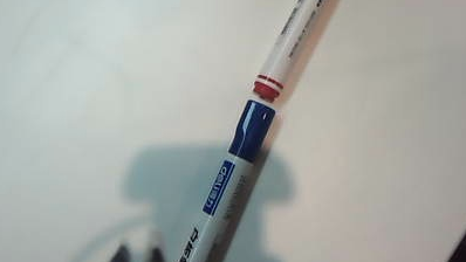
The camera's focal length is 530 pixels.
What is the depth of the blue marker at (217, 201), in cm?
28.1
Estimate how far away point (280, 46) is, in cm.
29.2
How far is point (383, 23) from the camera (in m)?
0.295
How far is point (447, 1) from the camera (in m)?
0.292
